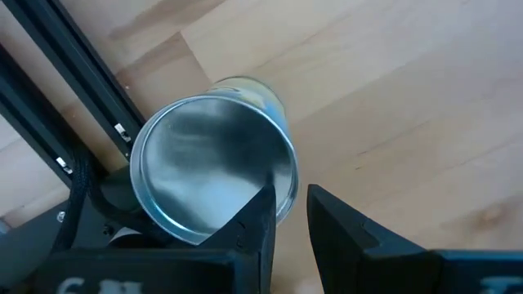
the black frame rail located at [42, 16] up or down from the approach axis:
up
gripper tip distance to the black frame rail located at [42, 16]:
19 cm
